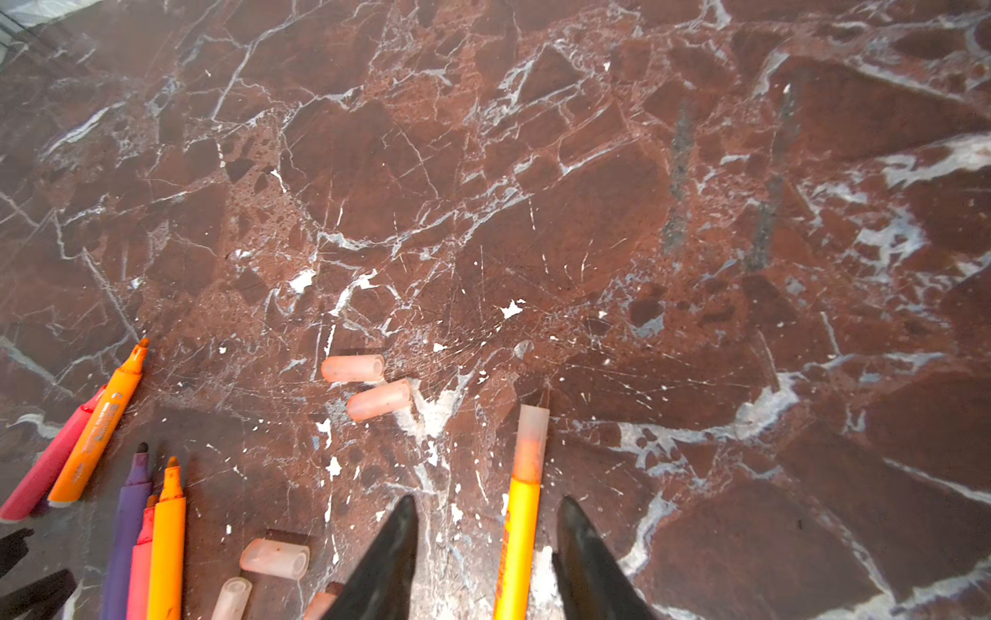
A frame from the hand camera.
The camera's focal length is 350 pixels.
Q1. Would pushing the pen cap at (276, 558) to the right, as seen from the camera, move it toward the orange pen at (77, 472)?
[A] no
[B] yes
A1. [A] no

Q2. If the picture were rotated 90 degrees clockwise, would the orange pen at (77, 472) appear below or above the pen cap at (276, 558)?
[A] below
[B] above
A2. [B] above

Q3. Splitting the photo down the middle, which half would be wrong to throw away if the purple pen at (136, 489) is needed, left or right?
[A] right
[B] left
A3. [B] left

